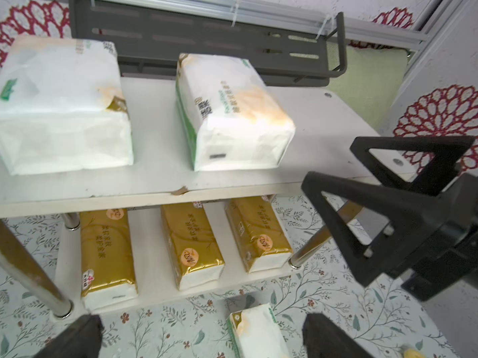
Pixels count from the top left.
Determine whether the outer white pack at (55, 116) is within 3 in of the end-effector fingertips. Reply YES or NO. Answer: NO.
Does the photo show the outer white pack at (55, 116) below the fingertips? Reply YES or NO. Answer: NO.
